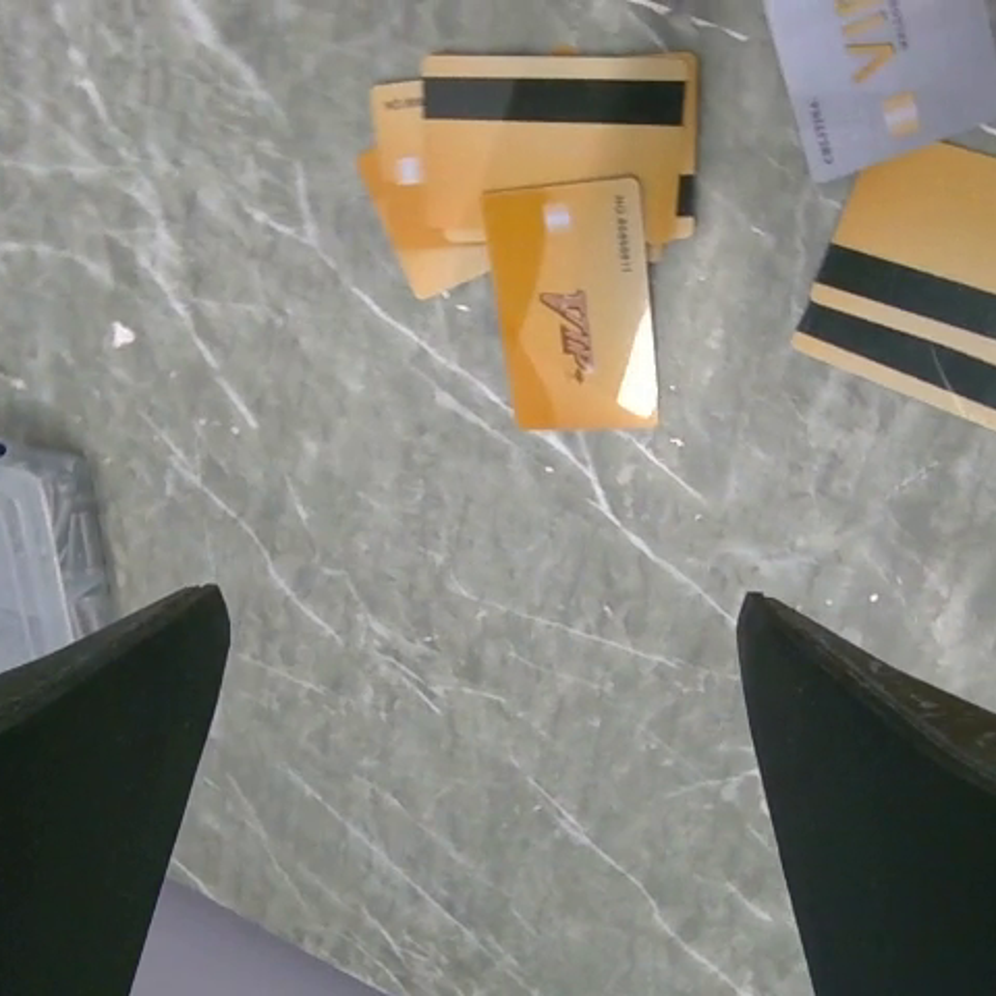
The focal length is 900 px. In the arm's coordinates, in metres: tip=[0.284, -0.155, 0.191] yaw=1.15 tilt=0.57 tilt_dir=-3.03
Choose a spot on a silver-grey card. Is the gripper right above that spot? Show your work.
Silver-grey card: at (889, 61)
Spot straight below the gripper: (667, 357)
Error right in the picture ≈ 0.058 m
Error up in the picture ≈ 0.092 m
Picture right, in the arm's axes = (cos(yaw), sin(yaw)) = (cos(1.15), sin(1.15)) = (0.408, 0.913)
Picture up, in the arm's axes = (-sin(yaw), cos(yaw)) = (-0.913, 0.408)
Move = error right · picture right + error up · picture up = 0.058 · (0.408, 0.913) + 0.092 · (-0.913, 0.408) = (-0.060, 0.090) m
Goal = tip + move = (0.284, -0.155) + (-0.060, 0.090) = (0.224, -0.065) m
Distance to move = √((-0.060)² + 0.090²) = 0.108 m
Lined up (within 0.02 m)? 0.108 ≥ 0.02, so no
